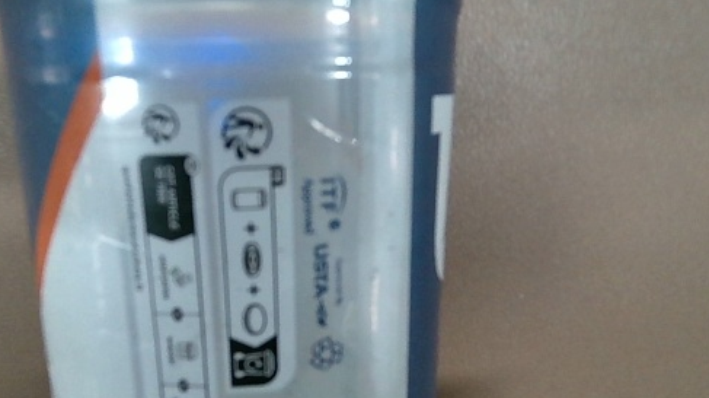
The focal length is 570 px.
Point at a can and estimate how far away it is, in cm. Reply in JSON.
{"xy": [233, 75], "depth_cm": 7.1}
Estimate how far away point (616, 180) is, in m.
0.139
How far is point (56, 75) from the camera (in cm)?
7.3
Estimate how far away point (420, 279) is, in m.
0.088
